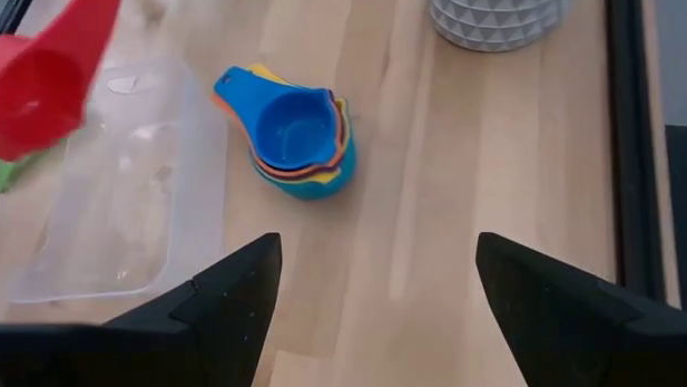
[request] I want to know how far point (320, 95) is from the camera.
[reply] 27.8 centimetres
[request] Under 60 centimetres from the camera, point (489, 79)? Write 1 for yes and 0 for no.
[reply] 1
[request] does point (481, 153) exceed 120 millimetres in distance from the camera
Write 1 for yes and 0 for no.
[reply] 1
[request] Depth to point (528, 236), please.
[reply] 27.5 centimetres
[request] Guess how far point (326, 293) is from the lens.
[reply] 29.3 centimetres
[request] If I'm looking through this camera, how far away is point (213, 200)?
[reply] 34.4 centimetres
